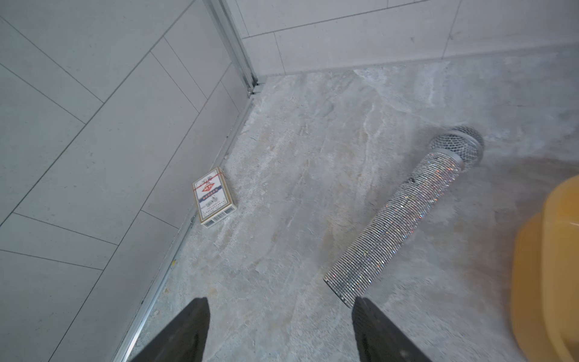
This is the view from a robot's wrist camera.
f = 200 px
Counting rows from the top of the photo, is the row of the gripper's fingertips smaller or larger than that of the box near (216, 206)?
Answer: The row number is larger for the gripper's fingertips.
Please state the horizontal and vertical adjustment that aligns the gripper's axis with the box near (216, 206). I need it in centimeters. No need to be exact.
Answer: Go 10 cm left and 8 cm down.
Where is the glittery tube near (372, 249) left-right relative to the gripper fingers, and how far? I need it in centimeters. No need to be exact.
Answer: About 9 cm right, I think.
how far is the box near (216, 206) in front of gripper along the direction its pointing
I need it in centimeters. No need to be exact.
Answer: Around 21 cm to go.
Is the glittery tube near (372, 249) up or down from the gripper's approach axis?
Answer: It's down.
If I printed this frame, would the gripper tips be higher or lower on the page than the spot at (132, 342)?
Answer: The gripper tips are higher in the frame.
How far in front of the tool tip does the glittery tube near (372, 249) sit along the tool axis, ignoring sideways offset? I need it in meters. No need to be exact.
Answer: Looks like 0.09 m.
